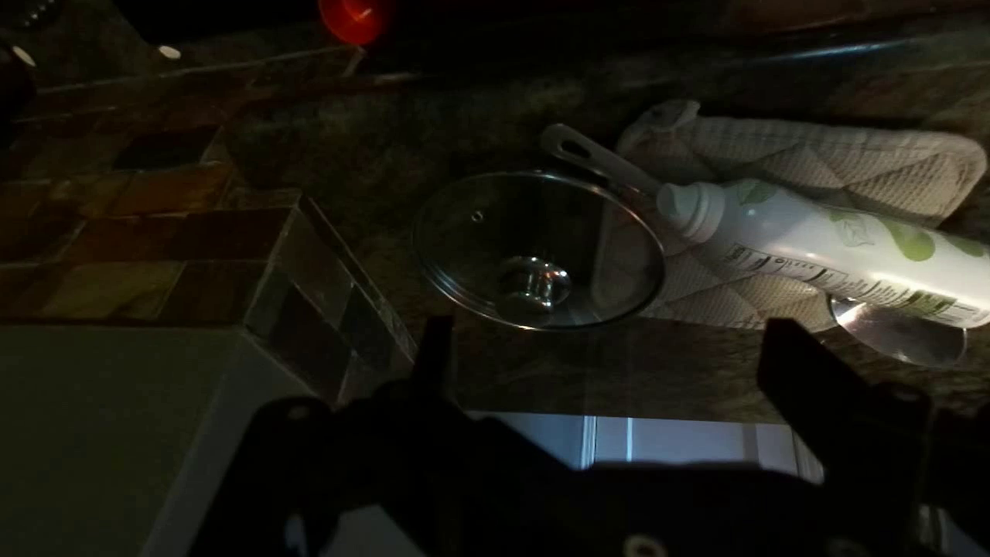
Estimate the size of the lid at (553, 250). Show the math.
Physical span ≈ 18.8 cm
Opposite edges: (415, 250), (661, 250)
Span in the image = 661 − 415 = 246 px
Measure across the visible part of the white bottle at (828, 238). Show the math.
Physical span ≈ 4.6 cm
Opposite edges: (816, 286), (837, 207)
Span in the image = √((837 − 816)² + (286 − 207)²) = 82 px
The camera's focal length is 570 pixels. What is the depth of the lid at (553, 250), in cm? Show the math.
Distance from the camera = focal length × physical span ÷ span in the image = 570 × 18.8 ÷ 246 = 43.6 cm
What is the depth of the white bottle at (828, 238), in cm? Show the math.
Distance from the camera = focal length × physical span ÷ span in the image = 570 × 4.6 ÷ 82 = 32.0 cm
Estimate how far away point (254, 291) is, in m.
0.372
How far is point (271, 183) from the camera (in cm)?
41.9
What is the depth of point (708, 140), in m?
0.319
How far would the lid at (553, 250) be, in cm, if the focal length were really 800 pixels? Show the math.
Distance from the camera = focal length × physical span ÷ span in the image = 800 × 18.8 ÷ 246 = 61.1 cm
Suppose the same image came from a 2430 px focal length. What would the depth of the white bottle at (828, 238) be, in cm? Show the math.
Distance from the camera = focal length × physical span ÷ span in the image = 2430 × 4.6 ÷ 82 = 136.3 cm
